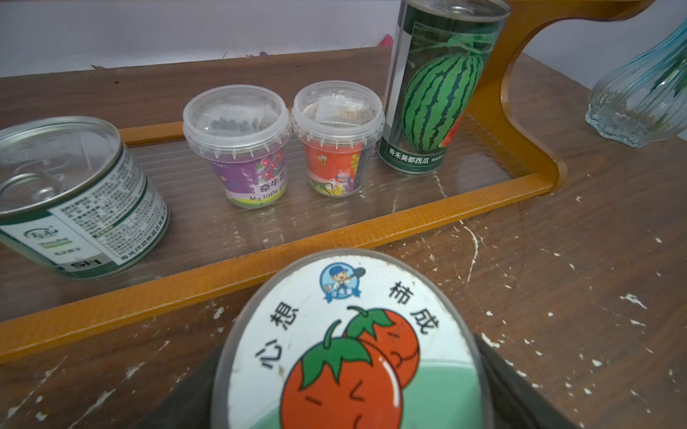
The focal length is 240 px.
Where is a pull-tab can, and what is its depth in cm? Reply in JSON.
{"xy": [71, 200], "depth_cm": 12.0}
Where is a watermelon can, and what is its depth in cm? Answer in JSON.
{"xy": [439, 93], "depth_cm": 17.9}
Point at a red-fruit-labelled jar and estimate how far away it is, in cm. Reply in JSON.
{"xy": [346, 353], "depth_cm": 7.1}
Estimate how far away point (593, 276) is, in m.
0.206
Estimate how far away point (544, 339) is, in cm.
17.3
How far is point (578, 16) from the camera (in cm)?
18.0
